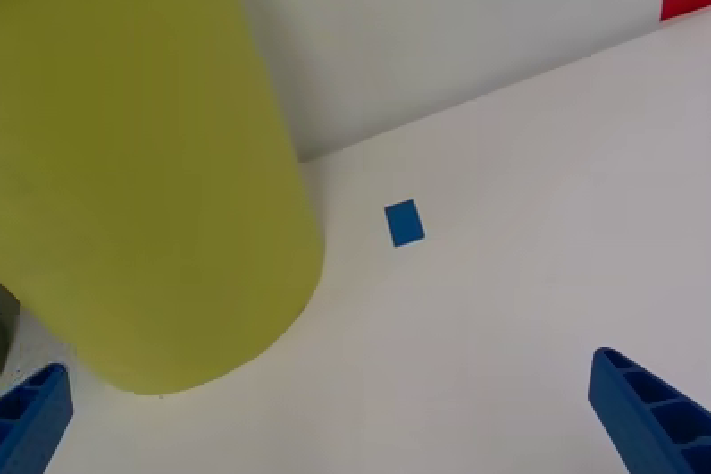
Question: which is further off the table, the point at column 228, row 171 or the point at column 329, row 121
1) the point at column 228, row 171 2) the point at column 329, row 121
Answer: 1)

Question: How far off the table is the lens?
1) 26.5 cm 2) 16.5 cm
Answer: 1)

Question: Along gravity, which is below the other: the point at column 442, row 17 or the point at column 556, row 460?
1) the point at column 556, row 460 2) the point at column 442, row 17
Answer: 1)

